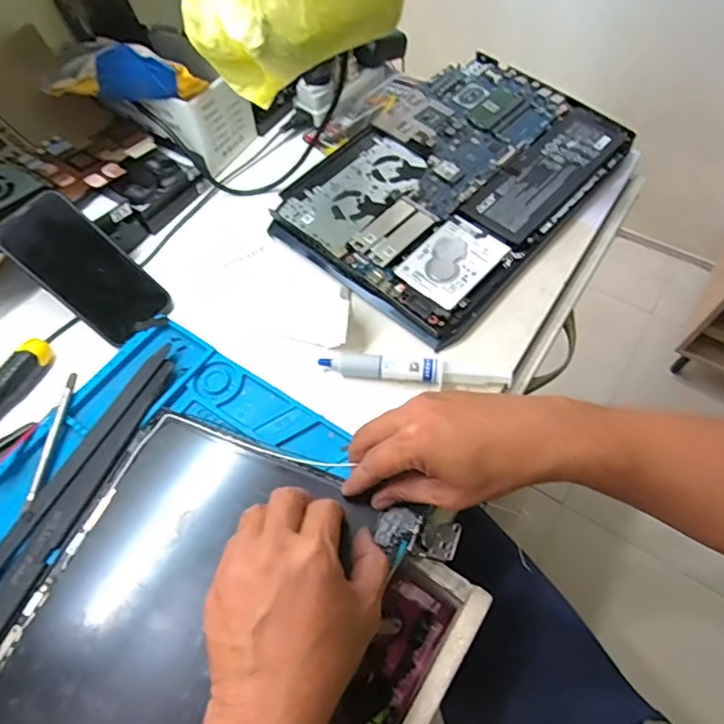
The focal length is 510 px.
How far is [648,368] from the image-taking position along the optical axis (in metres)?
1.416

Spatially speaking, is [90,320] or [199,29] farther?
[90,320]

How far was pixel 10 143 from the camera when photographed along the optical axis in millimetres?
541

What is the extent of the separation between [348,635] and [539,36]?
70.82 inches

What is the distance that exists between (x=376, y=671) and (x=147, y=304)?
0.395 m

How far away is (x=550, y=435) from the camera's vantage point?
330mm

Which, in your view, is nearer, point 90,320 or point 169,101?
point 90,320

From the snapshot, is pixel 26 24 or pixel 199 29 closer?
pixel 199 29

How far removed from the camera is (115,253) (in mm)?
493

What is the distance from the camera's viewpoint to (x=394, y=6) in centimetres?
41.8

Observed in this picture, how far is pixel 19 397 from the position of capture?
474mm

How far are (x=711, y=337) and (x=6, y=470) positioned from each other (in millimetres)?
1291

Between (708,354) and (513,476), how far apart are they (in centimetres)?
107.0

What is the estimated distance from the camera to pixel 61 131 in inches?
22.39

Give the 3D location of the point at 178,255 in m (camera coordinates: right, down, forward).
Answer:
(-0.206, -0.120, 0.571)

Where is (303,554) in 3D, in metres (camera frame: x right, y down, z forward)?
(-0.033, 0.108, 0.286)

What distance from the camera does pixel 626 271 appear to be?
1.378 m

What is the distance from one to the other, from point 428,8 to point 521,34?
30.6cm

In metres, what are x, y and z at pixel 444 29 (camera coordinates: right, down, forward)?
(0.273, -1.102, 1.687)

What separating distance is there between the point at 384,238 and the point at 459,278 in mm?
88

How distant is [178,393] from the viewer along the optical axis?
18.17 inches

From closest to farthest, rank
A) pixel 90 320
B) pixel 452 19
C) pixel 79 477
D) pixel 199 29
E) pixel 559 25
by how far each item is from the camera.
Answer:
pixel 199 29 < pixel 79 477 < pixel 90 320 < pixel 559 25 < pixel 452 19

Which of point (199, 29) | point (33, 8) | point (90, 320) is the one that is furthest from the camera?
point (33, 8)
